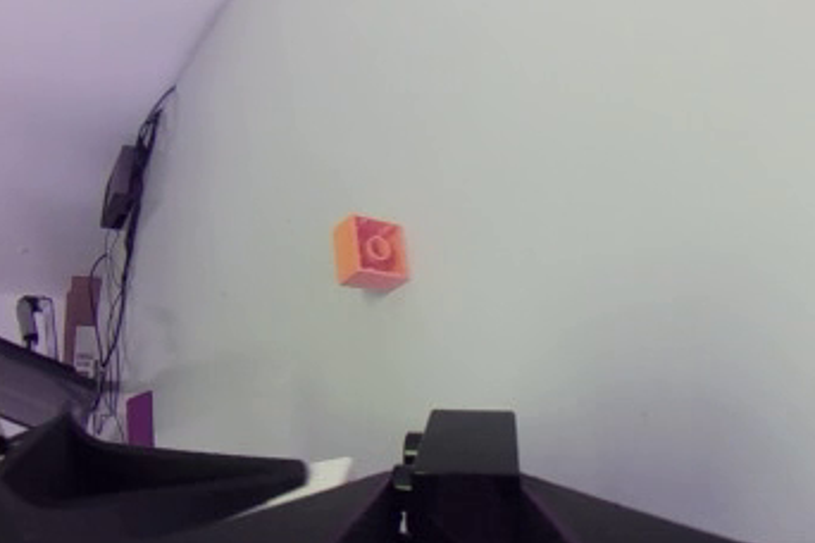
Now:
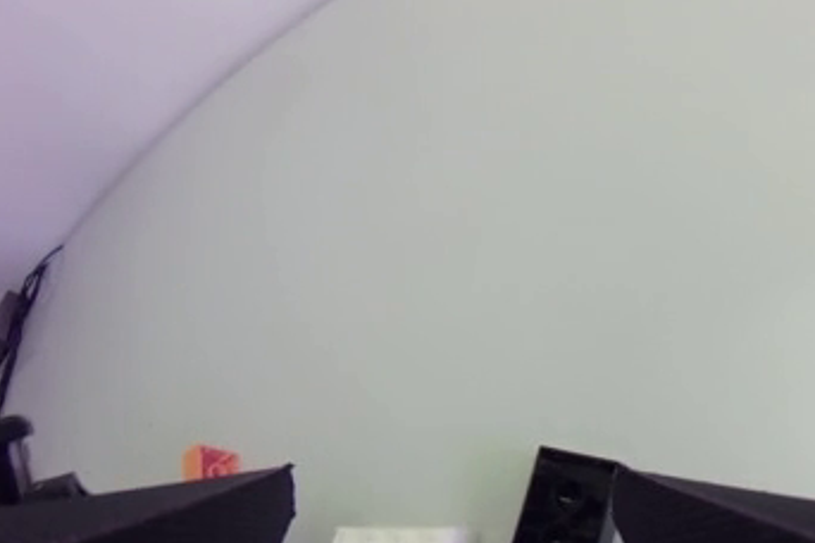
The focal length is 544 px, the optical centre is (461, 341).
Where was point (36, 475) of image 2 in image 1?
[178, 314]
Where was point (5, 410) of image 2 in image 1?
[135, 263]
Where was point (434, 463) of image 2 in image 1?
[677, 195]
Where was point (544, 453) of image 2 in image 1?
moved
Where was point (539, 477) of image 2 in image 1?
moved
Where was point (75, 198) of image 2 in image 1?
[180, 36]
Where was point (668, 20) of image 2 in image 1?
out of view
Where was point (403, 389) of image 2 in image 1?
[623, 111]
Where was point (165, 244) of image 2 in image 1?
[289, 38]
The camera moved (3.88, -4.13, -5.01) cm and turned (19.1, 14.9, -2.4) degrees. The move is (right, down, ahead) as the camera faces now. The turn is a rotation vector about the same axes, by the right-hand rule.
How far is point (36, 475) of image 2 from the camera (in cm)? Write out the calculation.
Match in image 1: (178, 314)
Lens distortion: too large to triangulate
Estimated depth ≈ 54.9 cm
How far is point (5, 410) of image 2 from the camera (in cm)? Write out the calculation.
Match in image 1: (135, 263)
Lens distortion: too large to triangulate
Estimated depth ≈ 76.1 cm
